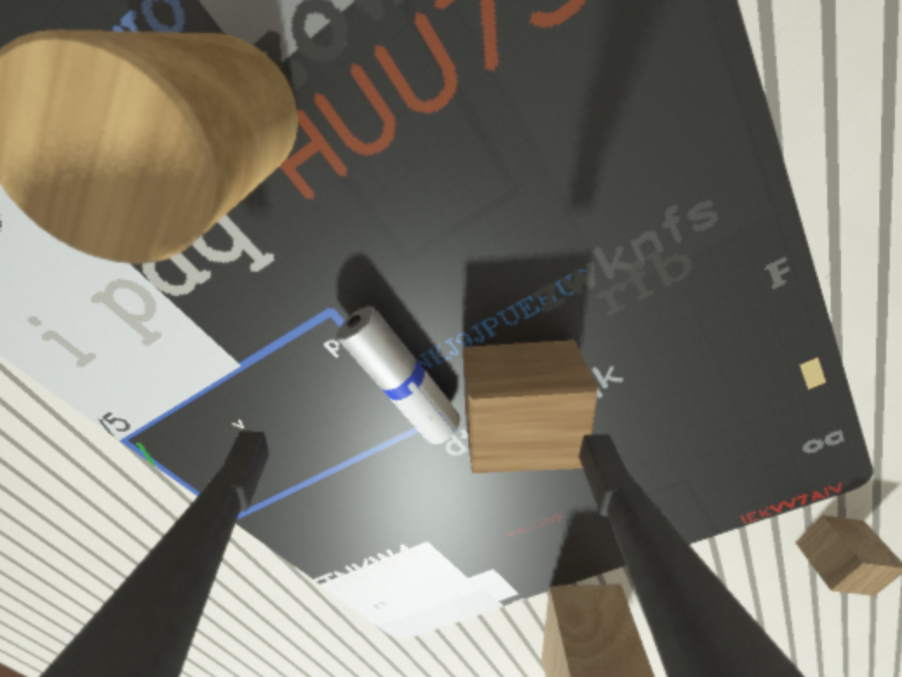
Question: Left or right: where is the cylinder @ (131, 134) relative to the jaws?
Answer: With the gripper as reference, the cylinder @ (131, 134) sits to the left.

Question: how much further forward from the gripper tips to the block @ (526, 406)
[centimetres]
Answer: Depth-wise, along the approach, the block @ (526, 406) lies in front of the fingers by 1.9 centimetres.

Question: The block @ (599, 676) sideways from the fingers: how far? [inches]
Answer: Measured sideways from the fingers, the position of the block @ (599, 676) is 3.7 inches to the right.

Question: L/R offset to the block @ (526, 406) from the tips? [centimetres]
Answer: Centering the tool tip on the block @ (526, 406) calls for a sideways translation of 3.8 centimetres to the right.

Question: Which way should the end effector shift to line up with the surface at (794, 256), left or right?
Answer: The surface at (794, 256) is positioned to the gripper's right.

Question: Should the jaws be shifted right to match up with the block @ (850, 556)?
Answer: yes

